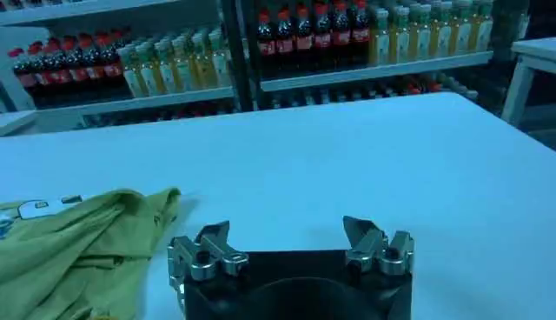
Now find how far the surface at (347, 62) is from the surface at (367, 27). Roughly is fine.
15 centimetres
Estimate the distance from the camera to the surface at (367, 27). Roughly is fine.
110 centimetres
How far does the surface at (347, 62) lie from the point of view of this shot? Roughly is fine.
117 centimetres
